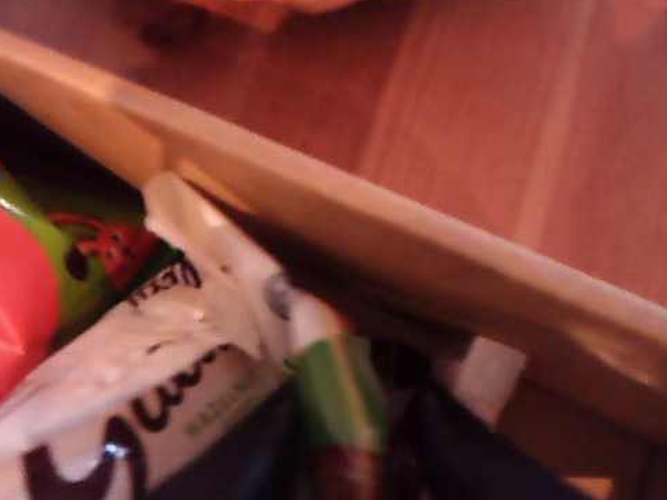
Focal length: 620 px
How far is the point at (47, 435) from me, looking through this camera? 101 millimetres
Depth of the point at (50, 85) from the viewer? 120 millimetres
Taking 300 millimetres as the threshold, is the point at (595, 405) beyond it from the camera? nope
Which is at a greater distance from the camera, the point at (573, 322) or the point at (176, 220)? the point at (176, 220)
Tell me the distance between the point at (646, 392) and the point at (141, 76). 160 millimetres
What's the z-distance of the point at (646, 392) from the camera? 114 millimetres
